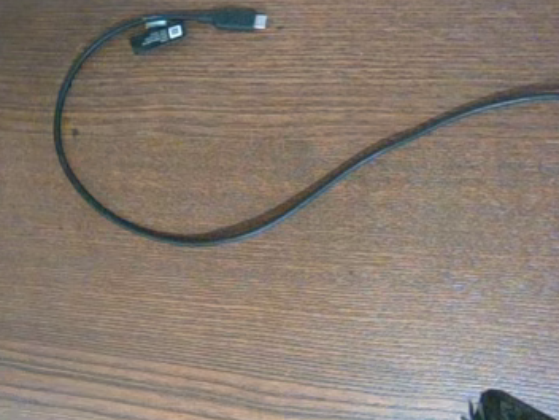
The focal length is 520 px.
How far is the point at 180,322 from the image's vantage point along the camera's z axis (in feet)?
0.981

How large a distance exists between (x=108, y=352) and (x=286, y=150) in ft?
0.527

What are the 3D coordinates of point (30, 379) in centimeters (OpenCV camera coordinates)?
(-15.4, 10.5, 30.3)

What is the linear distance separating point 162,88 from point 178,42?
0.030 metres

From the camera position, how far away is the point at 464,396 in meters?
0.285

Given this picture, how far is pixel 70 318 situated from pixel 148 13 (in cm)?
19.4

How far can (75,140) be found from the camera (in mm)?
311

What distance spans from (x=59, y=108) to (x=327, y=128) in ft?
0.546

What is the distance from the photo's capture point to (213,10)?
31.0cm

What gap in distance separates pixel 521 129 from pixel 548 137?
14mm

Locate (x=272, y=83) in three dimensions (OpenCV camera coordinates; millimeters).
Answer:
(-5, -74, 305)

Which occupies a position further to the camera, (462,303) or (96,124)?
(96,124)

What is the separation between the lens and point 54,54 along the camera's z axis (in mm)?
316

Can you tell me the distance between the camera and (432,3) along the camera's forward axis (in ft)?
0.987

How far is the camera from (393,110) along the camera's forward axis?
29.8cm

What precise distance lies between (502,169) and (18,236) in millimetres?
288

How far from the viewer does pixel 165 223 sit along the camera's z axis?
0.996 feet

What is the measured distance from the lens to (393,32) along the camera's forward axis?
0.301 metres

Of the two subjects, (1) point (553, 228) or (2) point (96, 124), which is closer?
(1) point (553, 228)

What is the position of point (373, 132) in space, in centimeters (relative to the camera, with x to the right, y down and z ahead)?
(5.2, -4.3, 29.8)

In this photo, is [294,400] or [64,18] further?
[64,18]
